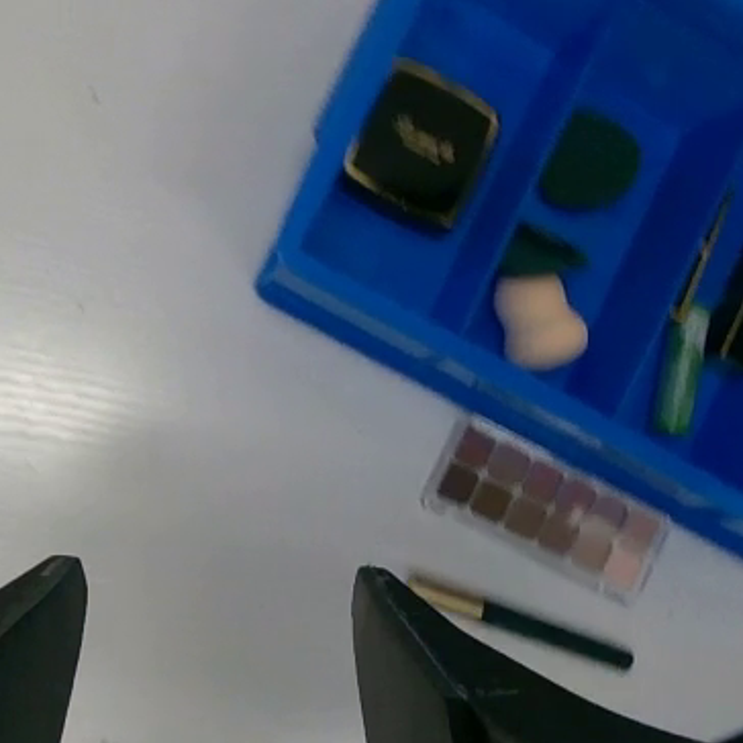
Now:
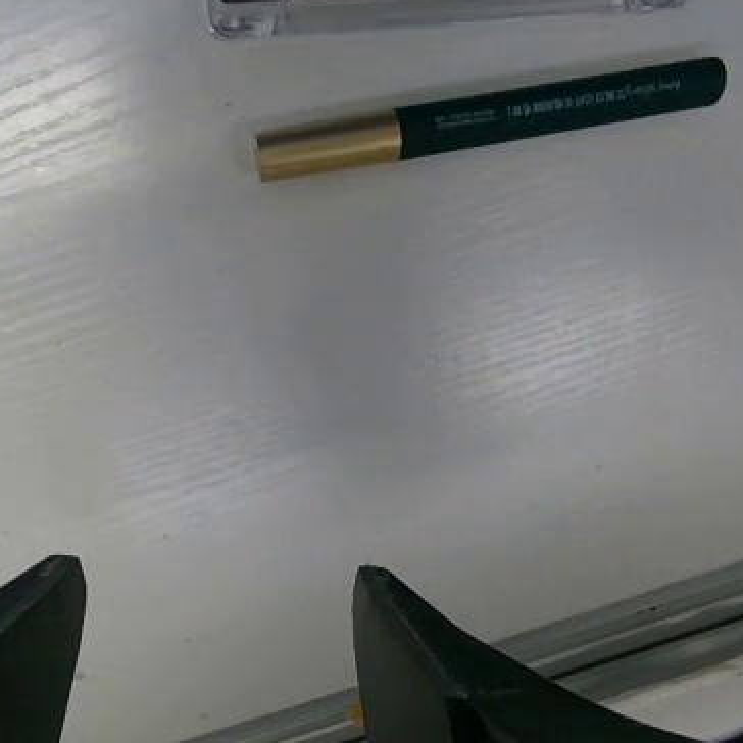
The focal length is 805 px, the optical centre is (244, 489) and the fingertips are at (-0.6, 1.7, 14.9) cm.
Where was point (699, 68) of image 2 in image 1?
[627, 651]
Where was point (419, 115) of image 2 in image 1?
[495, 607]
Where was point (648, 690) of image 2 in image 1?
out of view
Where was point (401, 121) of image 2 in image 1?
[484, 606]
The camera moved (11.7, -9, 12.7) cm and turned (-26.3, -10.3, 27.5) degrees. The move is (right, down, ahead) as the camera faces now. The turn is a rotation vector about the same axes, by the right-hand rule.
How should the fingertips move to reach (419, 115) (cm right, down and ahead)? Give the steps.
In image 1: (495, 607)
Lens distortion: small
Without the rotation = (495, 607) rotated by (26.3, 10.3, -27.5) degrees = (624, 41)
Shift in x = 624 - 419 = 205 px
Pixels from centre = 624 - 244 = 380 px
Depth = (focal length * move right - pixels from centre * move ahead) / shift = (805 * 11.7 - 380 * 12.7) / 205 = (9418.5 - 4826) / 205 = 4592.5 / 205 = 22.4 cm
Right of the camera = (x - centre x) * depth / focal length = (419 - 244) * 22.4 / 805 = 4.9 cm
Down from the camera = (y - centre y) * depth / focal length = (115 - 489) * 22.4 / 805 = -10.4 cm
From the fingertips = (right, down, depth) - fingertips = (4.9, -10.4, 22.4) - (-0.6, 1.7, 14.9) = (5.5, -12.1, 7.5) cm
Between the fingers? no
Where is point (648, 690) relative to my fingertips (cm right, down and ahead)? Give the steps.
In image 1: out of view, so can't triangulate
Depth by eye ~ 32.4 cm
Right of the camera ~ 16.4 cm
Down from the camera ~ 8.2 cm
From the fingertips = (right, down, depth) - fingertips = (16.4, 8.2, 32.4) - (-0.6, 1.7, 14.9) = (17.0, 6.5, 17.5) cm
Between the fingers? no
